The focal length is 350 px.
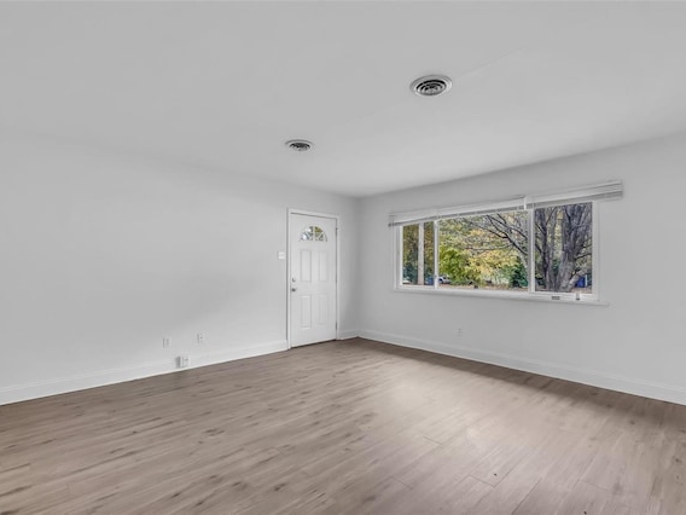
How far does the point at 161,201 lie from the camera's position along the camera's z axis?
418 cm

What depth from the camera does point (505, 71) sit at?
7.14 ft

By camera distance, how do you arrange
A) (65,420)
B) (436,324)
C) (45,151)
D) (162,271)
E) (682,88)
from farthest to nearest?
(436,324) → (162,271) → (45,151) → (65,420) → (682,88)

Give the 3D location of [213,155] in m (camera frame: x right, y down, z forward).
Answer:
(-1.47, -1.16, 4.01)

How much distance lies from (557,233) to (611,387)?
170cm

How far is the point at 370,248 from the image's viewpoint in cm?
612

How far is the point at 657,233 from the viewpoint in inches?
128

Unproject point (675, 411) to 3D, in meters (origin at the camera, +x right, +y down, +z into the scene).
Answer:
(2.89, 1.34, 2.92)

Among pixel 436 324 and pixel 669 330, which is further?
pixel 436 324

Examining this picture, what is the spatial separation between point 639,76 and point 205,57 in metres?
2.74

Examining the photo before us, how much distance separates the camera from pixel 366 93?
8.19ft

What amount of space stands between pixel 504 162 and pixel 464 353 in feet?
8.31

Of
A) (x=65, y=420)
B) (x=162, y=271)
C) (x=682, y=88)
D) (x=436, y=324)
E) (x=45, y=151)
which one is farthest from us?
(x=436, y=324)

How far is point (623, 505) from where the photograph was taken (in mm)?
1780

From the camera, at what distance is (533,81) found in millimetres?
2281

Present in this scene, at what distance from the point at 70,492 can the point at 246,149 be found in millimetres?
3081

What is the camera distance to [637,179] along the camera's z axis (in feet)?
11.1

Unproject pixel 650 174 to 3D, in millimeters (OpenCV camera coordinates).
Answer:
(3012, -811, 3302)

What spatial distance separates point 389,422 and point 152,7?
303cm

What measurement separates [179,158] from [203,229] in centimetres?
88

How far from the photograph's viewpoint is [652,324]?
128 inches

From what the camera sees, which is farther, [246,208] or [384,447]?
[246,208]

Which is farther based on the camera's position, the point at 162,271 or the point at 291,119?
the point at 162,271
